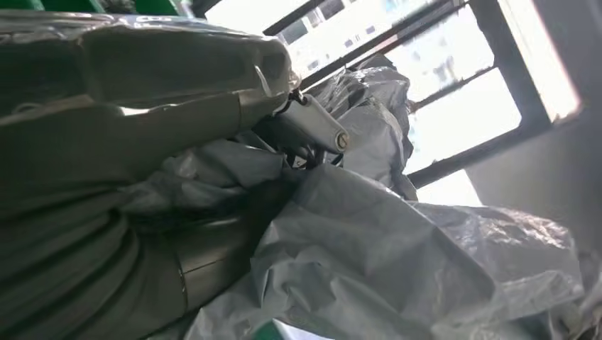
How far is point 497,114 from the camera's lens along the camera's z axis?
1.61 metres

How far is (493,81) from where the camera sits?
158.5 cm

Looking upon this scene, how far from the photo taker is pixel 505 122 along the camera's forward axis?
5.284 ft

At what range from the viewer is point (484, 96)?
1608mm

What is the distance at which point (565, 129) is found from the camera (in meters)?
1.53

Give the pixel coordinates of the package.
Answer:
(370, 248)

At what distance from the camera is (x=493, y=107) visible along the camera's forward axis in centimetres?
160.9

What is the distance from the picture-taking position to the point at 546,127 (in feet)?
5.10
